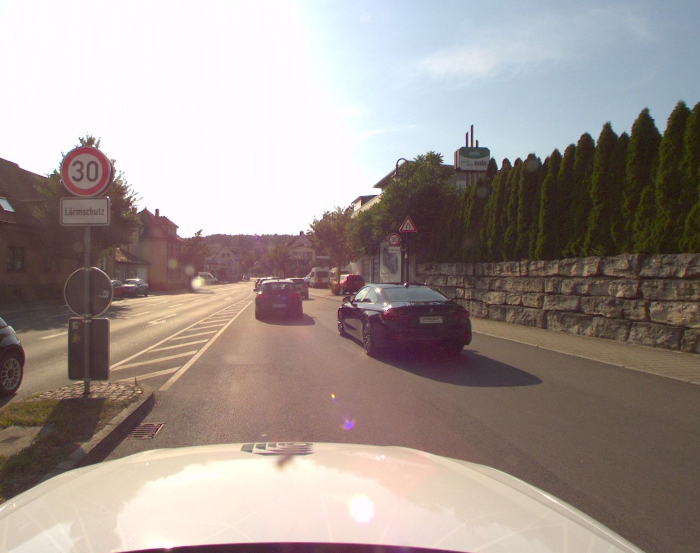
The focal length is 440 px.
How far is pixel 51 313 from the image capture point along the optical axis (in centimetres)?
1878

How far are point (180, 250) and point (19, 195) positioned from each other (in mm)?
27139

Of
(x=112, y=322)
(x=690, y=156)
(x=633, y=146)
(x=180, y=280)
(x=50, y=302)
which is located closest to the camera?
(x=690, y=156)

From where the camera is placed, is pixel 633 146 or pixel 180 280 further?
pixel 180 280

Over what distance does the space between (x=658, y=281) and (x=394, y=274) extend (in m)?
14.7

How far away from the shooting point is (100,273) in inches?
1394

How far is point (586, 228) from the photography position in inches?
499

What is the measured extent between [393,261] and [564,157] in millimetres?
11754

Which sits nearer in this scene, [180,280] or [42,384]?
[42,384]

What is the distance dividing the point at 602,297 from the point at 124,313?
58.5 feet

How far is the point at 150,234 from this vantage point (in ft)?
172

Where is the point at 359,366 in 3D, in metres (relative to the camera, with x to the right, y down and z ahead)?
(0.09, 1.51, 7.67)

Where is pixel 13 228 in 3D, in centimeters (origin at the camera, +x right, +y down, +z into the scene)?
(-2057, -292, 2362)

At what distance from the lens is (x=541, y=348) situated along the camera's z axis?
9756mm

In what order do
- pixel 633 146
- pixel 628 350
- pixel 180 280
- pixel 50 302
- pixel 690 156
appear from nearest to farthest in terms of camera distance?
pixel 628 350, pixel 690 156, pixel 633 146, pixel 50 302, pixel 180 280

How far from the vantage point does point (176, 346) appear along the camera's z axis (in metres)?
9.64

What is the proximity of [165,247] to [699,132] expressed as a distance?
169ft

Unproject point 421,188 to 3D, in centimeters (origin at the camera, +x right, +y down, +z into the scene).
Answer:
(335, -443, 2352)

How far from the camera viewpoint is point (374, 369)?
7.44 meters

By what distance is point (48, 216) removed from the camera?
2348 cm

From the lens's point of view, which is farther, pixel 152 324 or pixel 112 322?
pixel 112 322

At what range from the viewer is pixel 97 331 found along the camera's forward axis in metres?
12.2

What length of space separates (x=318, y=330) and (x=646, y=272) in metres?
7.45
